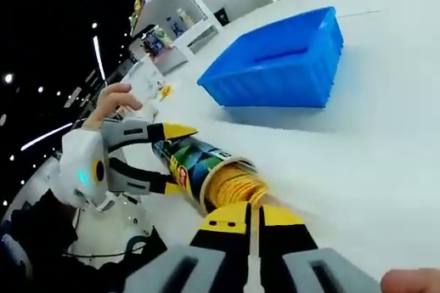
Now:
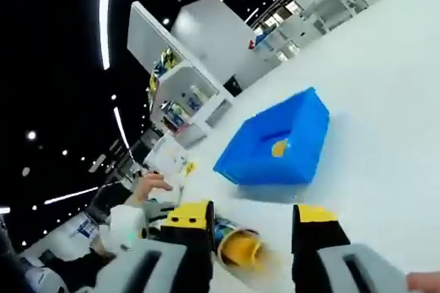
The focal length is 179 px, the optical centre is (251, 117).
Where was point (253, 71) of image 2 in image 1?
[244, 7]
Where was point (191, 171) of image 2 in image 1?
[167, 94]
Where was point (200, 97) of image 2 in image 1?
[185, 20]
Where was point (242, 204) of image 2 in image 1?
[231, 128]
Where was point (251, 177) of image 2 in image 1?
[246, 95]
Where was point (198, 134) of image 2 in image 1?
[178, 59]
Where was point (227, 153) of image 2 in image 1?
[217, 66]
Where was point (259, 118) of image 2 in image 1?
[260, 32]
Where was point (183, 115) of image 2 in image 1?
[164, 39]
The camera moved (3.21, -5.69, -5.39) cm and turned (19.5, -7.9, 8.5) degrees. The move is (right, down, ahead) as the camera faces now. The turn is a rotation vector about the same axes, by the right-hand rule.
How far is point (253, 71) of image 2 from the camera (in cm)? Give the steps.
In image 1: (244, 7)
Lens distortion: too large to triangulate
Depth by eye ≈ 307.3 cm
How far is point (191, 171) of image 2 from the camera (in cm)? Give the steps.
In image 1: (167, 94)
Lens distortion: too large to triangulate
Depth by eye ≈ 82.1 cm
